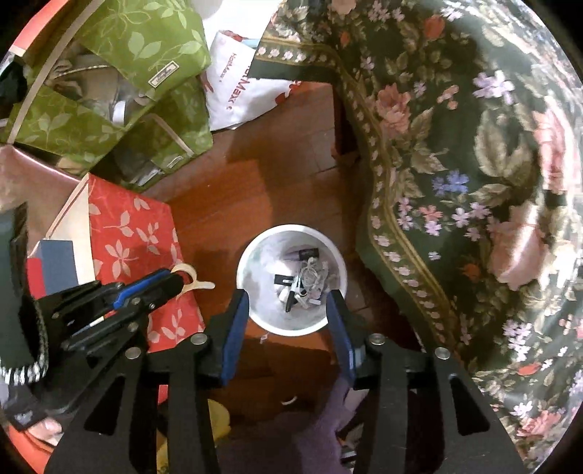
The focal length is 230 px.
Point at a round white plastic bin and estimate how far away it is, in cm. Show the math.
Pixel: (290, 325)
Edge pixels: (270, 228), (315, 331)
Size in the image = sqrt((315 - 270)**2 + (331 - 228)**2) = 112 px
Physical size ~ 18.8 cm
Distance from the camera = focal length * physical size / size in the image = 230 * 18.8 / 112 = 38.6 cm
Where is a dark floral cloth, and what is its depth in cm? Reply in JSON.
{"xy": [456, 164], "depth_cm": 10.3}
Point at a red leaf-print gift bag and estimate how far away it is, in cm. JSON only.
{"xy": [139, 233], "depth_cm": 47.2}
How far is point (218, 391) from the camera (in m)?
0.56
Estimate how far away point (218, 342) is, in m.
0.08
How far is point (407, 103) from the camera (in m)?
0.13
